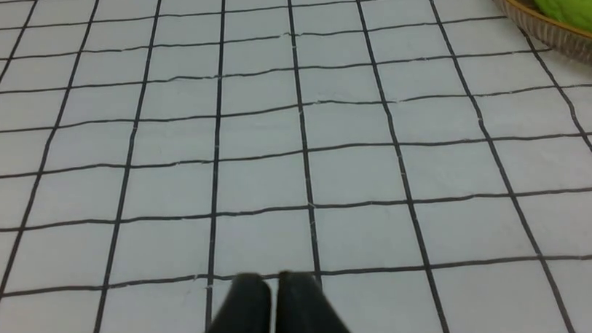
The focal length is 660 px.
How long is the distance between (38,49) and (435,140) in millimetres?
268

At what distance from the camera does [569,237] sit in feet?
1.003

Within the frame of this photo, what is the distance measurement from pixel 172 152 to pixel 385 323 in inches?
5.92

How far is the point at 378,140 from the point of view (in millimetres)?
357

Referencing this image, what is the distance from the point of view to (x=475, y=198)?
12.77 inches

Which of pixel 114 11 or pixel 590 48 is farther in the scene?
pixel 114 11

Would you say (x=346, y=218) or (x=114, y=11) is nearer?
(x=346, y=218)

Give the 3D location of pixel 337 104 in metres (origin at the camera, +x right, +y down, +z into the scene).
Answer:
(0.024, -0.036, 0.381)

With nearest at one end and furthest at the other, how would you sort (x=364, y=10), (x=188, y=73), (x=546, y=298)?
(x=546, y=298), (x=188, y=73), (x=364, y=10)

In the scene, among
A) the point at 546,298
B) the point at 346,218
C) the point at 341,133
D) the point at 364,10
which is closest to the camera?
the point at 546,298

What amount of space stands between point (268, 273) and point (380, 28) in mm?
212

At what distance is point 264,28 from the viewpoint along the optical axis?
1.451 ft

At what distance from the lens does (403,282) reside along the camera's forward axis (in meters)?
0.290

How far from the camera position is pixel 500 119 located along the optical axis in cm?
36.6

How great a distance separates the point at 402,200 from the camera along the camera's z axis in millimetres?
325

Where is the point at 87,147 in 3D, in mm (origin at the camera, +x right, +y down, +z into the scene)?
(-116, -11, 361)

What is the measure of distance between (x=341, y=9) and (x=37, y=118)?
0.215 meters

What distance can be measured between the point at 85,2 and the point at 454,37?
265 mm

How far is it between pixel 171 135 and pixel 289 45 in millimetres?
108

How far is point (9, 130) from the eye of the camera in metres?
0.374

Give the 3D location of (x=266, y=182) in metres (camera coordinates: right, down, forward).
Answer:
(-0.015, 0.008, 0.337)

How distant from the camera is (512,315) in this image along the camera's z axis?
0.909 ft

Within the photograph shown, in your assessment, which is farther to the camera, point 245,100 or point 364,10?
point 364,10
